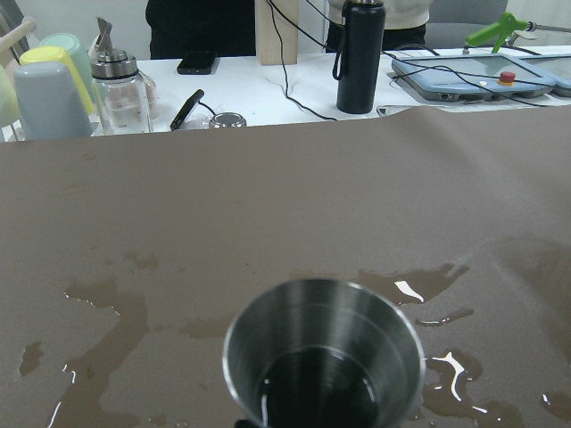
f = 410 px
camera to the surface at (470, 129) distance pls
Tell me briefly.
Depth: 48.6 centimeters.

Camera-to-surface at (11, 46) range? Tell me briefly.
Somewhere near 53.4 centimeters.

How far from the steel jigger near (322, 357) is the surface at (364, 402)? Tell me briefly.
Around 2.5 centimeters.

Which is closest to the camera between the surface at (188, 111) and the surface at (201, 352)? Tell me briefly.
The surface at (201, 352), I think.

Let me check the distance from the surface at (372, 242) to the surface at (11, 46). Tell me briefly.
Best guess: 53.3 centimeters.

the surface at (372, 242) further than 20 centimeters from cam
Yes.

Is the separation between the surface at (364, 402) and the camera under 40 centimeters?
Yes.

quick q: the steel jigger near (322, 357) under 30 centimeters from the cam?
Yes.

